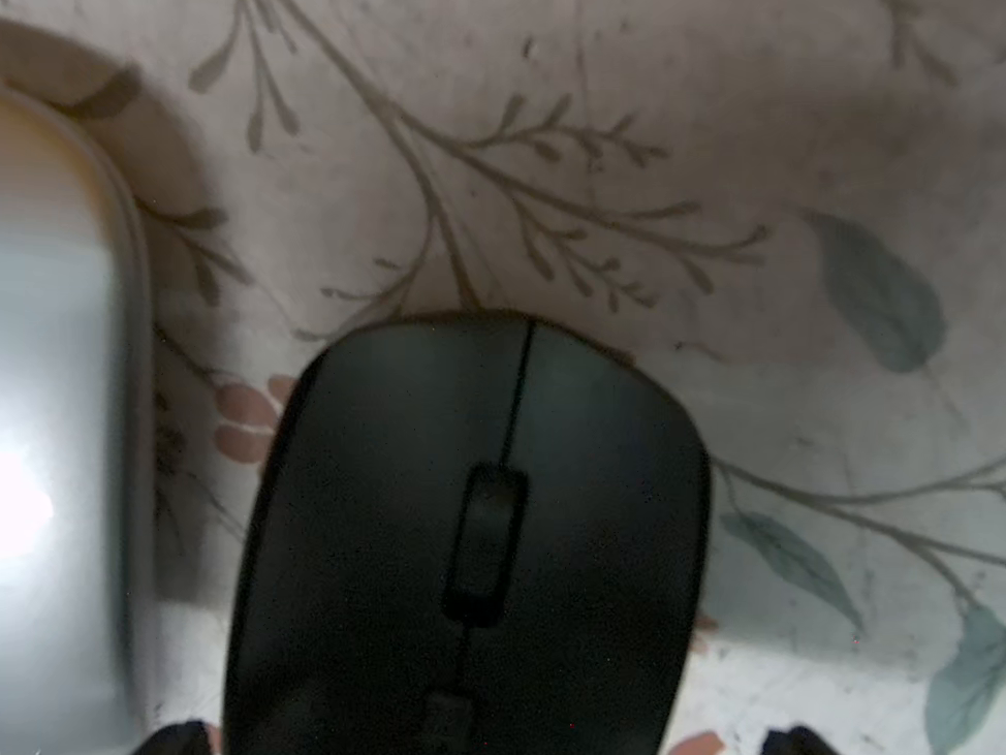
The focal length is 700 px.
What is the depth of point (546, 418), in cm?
8.1
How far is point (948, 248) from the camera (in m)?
0.087
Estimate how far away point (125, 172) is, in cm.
9.0
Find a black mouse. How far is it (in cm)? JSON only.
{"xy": [475, 544], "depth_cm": 8.3}
